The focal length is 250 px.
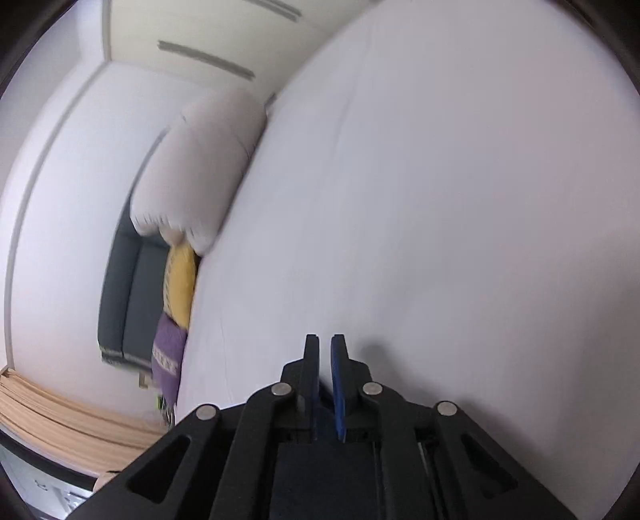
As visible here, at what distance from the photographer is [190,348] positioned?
0.82 meters

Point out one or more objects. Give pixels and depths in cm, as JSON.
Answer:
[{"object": "dark headboard", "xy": [123, 303], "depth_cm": 141.1}, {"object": "purple cushion", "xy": [168, 355], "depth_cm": 103.1}, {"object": "bare white sheet", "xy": [440, 199], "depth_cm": 14.5}, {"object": "folded beige duvet", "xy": [199, 168], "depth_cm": 65.1}, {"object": "yellow cushion", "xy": [182, 280], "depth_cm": 105.0}]

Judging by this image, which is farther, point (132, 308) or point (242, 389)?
point (132, 308)

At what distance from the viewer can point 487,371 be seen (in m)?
0.09

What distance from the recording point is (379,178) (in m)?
0.20

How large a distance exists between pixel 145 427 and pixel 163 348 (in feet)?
3.68

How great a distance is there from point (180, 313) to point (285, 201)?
974 mm

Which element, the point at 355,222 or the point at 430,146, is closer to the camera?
the point at 430,146

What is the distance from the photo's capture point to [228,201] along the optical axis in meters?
0.76

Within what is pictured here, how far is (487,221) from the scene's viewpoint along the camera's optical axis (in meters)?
0.11

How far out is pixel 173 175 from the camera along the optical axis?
2.067 ft

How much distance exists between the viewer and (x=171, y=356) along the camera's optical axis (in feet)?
3.34

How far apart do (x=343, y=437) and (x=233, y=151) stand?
83.6 cm

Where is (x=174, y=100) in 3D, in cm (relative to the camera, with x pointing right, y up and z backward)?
(-118.4, 142.9, -136.5)

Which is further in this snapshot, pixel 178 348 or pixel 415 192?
pixel 178 348

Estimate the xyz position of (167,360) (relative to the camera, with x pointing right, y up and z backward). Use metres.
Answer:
(-0.780, -0.441, -1.028)

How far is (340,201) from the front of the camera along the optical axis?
24.6cm

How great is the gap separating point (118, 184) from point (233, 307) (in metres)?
1.78
